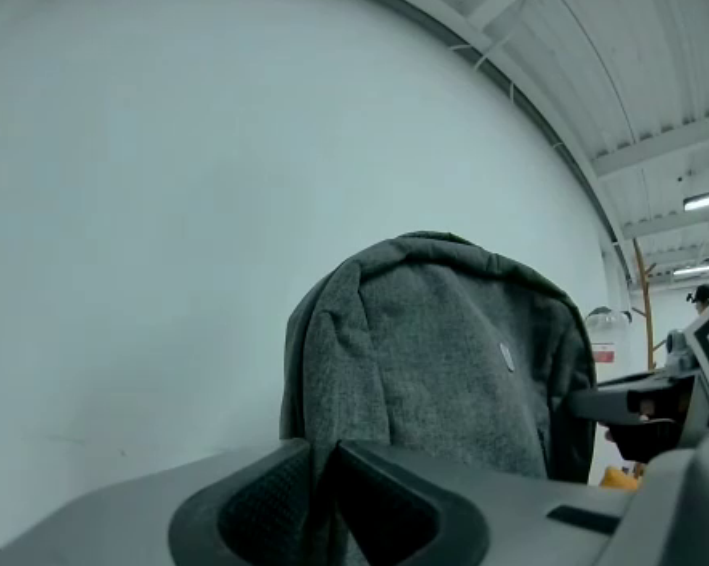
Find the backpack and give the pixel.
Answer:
(445,361)

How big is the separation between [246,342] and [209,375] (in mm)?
79

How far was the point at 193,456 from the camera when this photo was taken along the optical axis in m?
0.265

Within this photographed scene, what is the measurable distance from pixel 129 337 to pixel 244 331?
184 mm

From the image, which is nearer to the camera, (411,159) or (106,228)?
(106,228)

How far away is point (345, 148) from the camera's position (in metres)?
0.542

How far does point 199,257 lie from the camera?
13.59 inches

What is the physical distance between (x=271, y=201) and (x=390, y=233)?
258mm

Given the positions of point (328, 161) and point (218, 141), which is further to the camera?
point (328, 161)

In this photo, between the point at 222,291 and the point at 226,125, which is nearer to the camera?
the point at 222,291

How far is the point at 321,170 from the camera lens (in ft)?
1.622

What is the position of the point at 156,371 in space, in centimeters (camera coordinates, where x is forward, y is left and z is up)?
(27.4, 29.5, -12.6)

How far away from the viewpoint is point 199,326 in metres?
0.322

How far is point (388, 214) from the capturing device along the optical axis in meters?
0.551

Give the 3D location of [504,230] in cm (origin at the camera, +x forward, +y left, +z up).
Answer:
(81.3, -53.0, 19.6)

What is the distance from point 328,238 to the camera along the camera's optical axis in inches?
18.19

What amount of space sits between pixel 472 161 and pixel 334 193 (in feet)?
2.057

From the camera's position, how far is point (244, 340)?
34.9 centimetres
